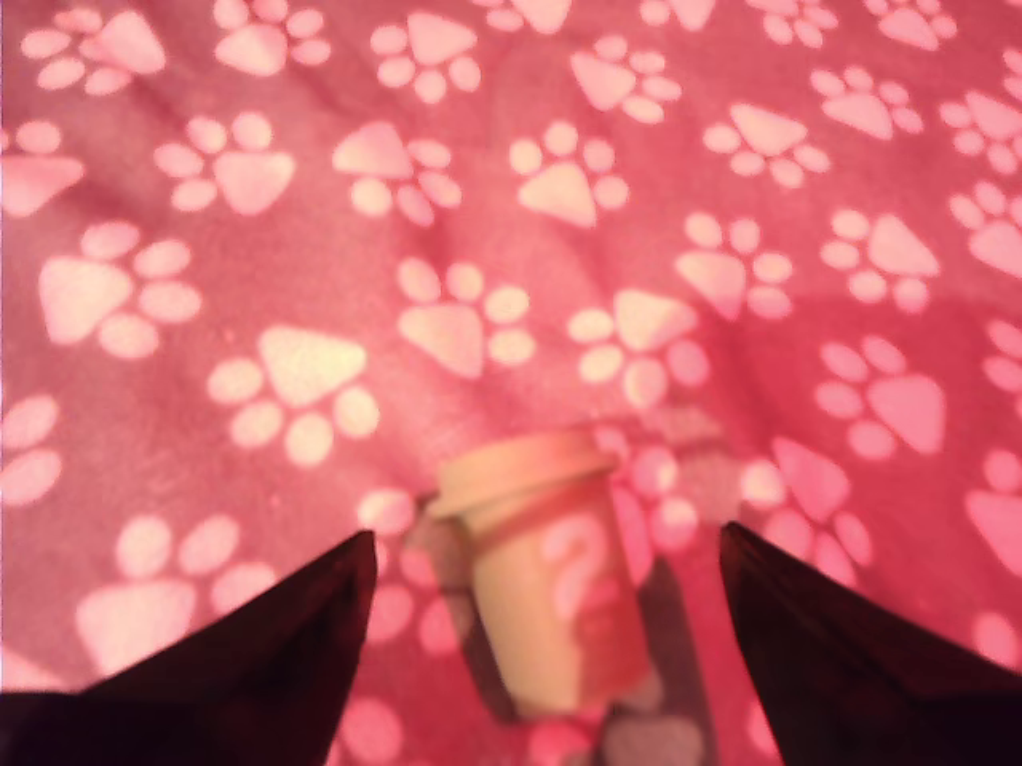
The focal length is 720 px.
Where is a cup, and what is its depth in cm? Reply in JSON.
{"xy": [530, 495], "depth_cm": 11.8}
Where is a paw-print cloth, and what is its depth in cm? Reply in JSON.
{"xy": [331, 246], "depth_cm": 16.8}
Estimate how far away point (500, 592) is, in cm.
12.0
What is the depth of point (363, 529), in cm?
13.9
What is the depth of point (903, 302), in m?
0.188
